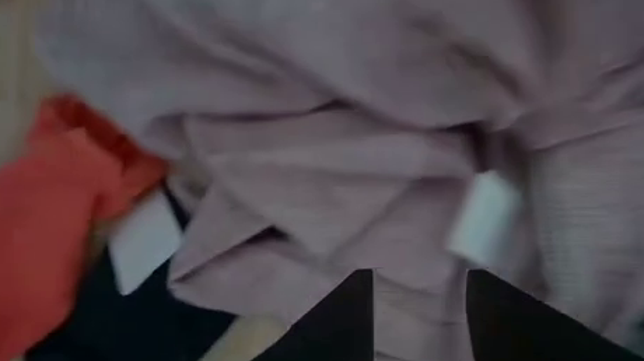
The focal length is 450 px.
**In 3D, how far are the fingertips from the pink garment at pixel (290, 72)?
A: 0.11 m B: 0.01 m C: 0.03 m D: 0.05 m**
A

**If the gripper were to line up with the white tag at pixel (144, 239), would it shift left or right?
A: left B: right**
A

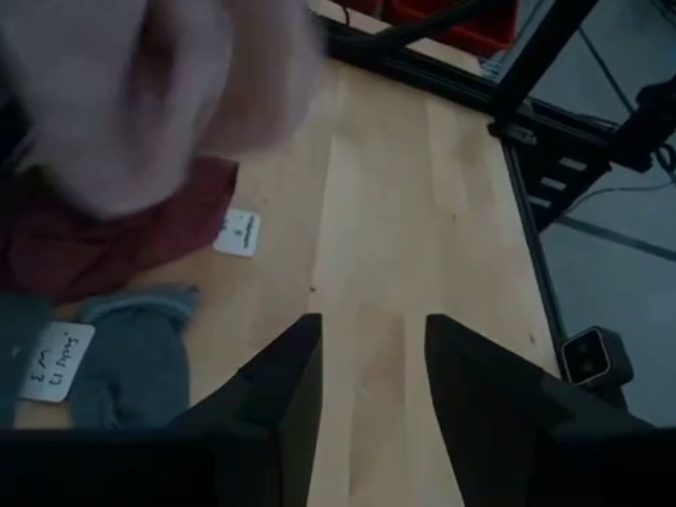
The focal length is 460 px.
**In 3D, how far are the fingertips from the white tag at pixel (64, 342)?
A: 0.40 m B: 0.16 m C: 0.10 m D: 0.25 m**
D

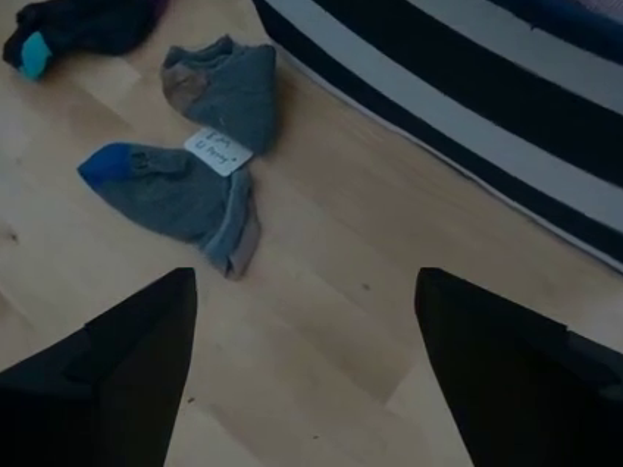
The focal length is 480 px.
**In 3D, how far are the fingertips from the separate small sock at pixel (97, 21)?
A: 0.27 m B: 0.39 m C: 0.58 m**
B

